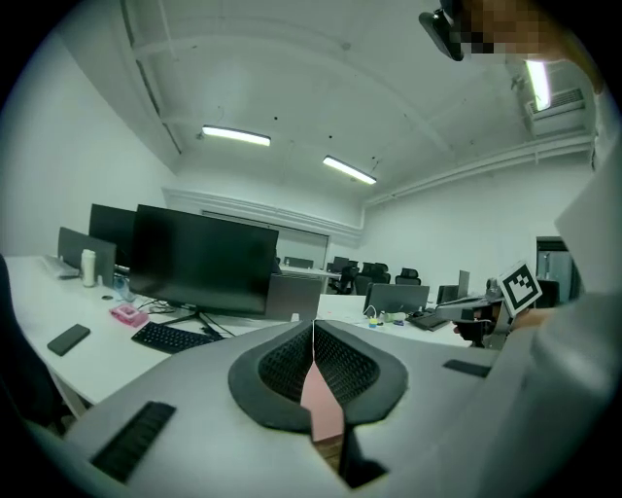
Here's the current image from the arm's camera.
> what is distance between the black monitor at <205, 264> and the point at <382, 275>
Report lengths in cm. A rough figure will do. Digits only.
203
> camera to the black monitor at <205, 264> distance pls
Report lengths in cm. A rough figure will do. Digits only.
49
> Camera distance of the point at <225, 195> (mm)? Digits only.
2877
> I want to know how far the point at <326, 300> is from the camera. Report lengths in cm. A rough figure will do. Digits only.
128
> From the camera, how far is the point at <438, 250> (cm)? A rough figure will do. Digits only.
220
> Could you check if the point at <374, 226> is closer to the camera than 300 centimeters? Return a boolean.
False
